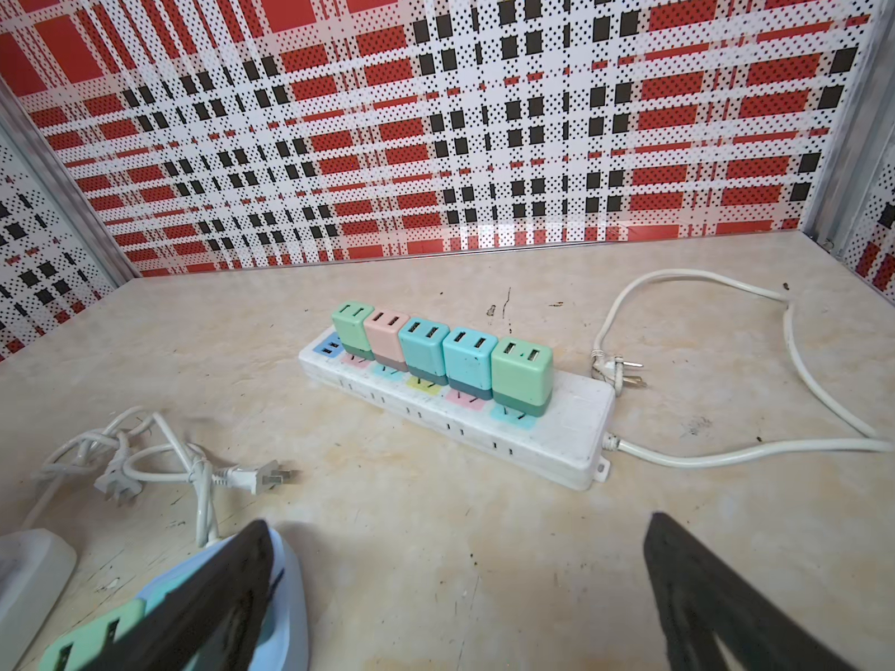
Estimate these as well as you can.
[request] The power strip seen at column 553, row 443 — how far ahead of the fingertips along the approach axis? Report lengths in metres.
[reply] 0.138 m.
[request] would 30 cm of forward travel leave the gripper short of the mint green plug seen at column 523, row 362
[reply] No.
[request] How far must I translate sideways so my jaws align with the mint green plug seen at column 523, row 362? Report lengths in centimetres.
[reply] Right by 4.8 cm.
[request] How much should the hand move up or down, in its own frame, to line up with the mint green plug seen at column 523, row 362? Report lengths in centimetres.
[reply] Down by 4.6 cm.
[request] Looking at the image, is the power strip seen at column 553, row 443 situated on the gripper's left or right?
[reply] Right.
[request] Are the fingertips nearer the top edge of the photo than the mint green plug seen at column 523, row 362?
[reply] No.
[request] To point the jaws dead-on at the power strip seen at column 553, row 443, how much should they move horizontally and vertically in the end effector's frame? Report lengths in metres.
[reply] Right by 0.069 m; down by 0.093 m.
